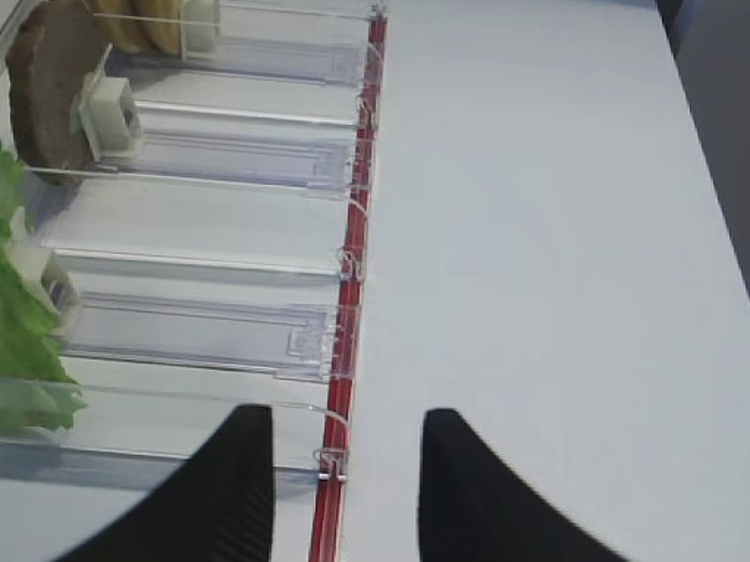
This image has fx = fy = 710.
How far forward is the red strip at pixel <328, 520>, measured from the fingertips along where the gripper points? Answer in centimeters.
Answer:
13.0 cm.
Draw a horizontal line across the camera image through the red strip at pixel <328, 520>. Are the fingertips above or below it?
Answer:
In the camera image, the fingertips are above the red strip at pixel <328, 520>.
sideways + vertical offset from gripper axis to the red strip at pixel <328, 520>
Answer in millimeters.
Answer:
Go 10 mm to the left and 121 mm down.
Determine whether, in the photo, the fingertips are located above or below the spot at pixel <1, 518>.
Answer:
The fingertips appear above the spot at pixel <1, 518> in the photo.
